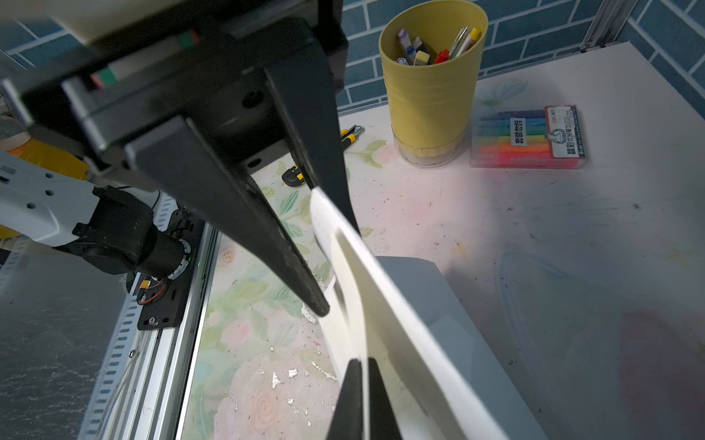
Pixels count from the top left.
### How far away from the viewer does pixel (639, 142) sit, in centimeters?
33.9 centimeters.

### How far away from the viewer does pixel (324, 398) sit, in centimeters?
28.9 centimeters.

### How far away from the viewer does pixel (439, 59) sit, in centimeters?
30.9 centimeters.

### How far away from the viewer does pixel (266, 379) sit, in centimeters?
31.3 centimeters.

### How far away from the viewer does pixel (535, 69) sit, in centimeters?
44.0 centimeters.

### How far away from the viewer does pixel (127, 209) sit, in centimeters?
31.3 centimeters.

